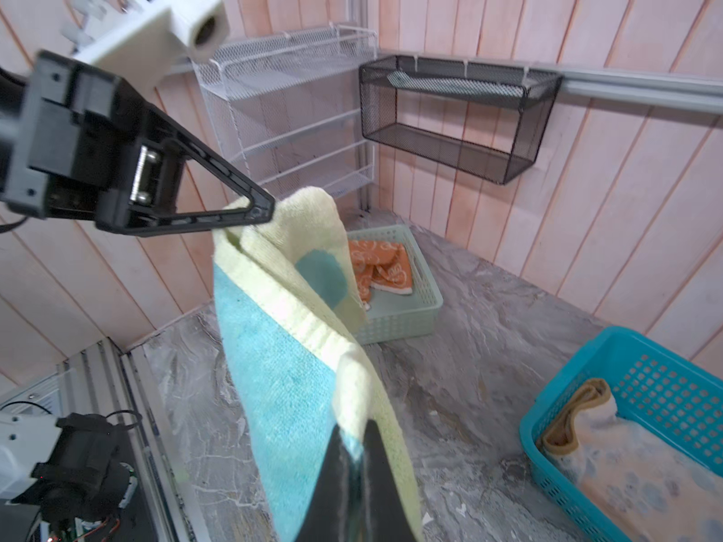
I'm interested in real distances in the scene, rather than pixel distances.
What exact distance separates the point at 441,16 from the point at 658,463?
0.751 m

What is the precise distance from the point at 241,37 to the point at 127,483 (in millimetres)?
709

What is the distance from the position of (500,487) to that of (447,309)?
0.966ft

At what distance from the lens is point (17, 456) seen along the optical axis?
11.56 inches

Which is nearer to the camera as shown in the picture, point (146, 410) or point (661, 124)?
point (661, 124)

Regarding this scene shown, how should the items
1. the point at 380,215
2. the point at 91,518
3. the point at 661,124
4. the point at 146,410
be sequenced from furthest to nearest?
1. the point at 380,215
2. the point at 146,410
3. the point at 661,124
4. the point at 91,518

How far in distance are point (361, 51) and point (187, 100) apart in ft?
1.219

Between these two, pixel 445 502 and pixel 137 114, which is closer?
pixel 137 114

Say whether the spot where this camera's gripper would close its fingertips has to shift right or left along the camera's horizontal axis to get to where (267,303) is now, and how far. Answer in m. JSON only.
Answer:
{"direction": "left", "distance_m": 0.044}

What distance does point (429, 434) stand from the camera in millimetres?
465

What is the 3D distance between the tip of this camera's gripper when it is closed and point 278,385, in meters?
0.054

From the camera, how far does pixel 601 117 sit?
1.582 feet

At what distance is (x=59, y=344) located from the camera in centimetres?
57.6

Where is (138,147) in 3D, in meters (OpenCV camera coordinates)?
(-0.114, -0.059, 0.150)

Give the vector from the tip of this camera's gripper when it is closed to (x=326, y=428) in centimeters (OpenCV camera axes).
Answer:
(-0.9, 0.4, 1.4)

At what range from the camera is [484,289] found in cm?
67.0

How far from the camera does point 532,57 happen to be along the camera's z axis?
510 millimetres

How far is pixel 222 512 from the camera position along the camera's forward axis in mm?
405

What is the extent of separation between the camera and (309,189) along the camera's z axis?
0.722 feet

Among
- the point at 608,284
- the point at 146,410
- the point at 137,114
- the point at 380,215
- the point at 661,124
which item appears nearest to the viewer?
the point at 137,114

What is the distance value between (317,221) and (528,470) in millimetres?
446

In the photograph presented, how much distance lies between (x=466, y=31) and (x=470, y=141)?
0.183 meters

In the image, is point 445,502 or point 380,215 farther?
point 380,215

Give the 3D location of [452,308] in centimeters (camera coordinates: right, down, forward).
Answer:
(18.6, 7.2, 63.8)

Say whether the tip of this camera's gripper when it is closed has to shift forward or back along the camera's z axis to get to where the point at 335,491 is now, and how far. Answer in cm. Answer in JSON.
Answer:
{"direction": "back", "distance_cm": 2.8}

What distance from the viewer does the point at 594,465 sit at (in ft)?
1.361

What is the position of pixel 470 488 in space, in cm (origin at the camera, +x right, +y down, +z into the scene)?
(14.5, 27.3, 41.6)
